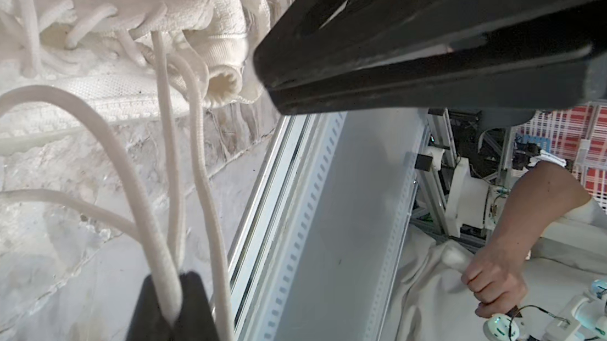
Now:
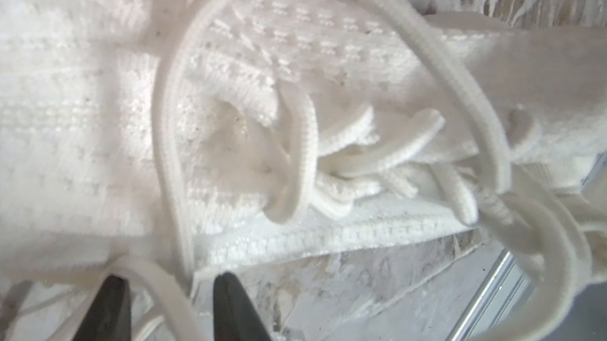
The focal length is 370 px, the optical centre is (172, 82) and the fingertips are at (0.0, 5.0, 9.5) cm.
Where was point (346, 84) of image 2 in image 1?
out of view
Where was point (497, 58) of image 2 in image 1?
out of view
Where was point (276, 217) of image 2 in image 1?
[27, 74]
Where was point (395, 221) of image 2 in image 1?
[133, 97]
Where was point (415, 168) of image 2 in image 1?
[110, 40]
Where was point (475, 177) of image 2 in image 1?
[149, 47]
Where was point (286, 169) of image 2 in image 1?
[23, 45]
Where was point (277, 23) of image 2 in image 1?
out of view
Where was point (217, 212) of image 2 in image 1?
out of view
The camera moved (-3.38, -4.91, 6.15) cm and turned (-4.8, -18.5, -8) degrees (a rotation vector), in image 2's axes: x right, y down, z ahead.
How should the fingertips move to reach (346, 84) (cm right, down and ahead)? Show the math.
In image 1: out of view, so can't triangulate
Depth: about 9.4 cm
Right of the camera = (x - centre x) * depth / focal length = (346 - 172) * 9.4 / 370 = 4.4 cm
Down from the camera = (y - centre y) * depth / focal length = (84 - 82) * 9.4 / 370 = 0.1 cm
From the fingertips = (right, down, depth) - fingertips = (4.4, 0.1, 9.4) - (0.0, 5.0, 9.5) = (4.4, -4.9, -0.1) cm
Between the fingers? no
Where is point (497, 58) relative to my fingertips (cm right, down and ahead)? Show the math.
In image 1: out of view, so can't triangulate
Depth: about 10.9 cm
Right of the camera = (x - centre x) * depth / focal length = (497 - 172) * 10.9 / 370 = 9.6 cm
Down from the camera = (y - centre y) * depth / focal length = (58 - 82) * 10.9 / 370 = -0.7 cm
From the fingertips = (right, down, depth) - fingertips = (9.6, -0.7, 10.9) - (0.0, 5.0, 9.5) = (9.6, -5.7, 1.4) cm
Between the fingers? no
